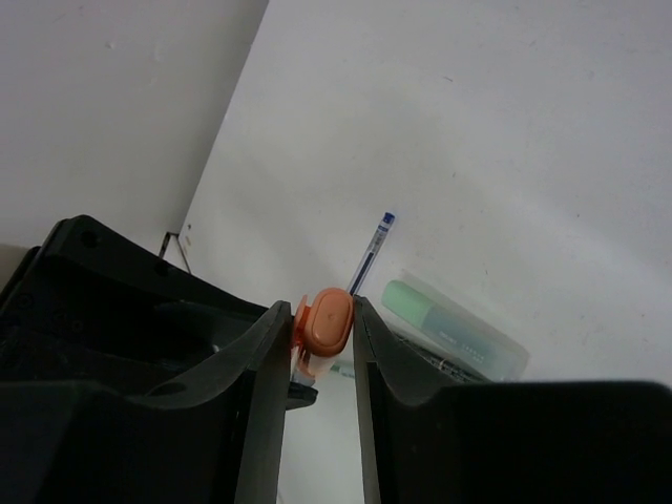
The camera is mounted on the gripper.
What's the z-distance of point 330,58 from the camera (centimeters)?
45.8 cm

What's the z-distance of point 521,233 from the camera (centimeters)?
27.0 cm

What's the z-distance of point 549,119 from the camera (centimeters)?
26.4 cm

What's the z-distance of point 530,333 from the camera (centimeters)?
25.7 cm

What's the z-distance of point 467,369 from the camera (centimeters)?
28.6 cm

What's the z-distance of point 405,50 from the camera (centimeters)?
37.1 cm

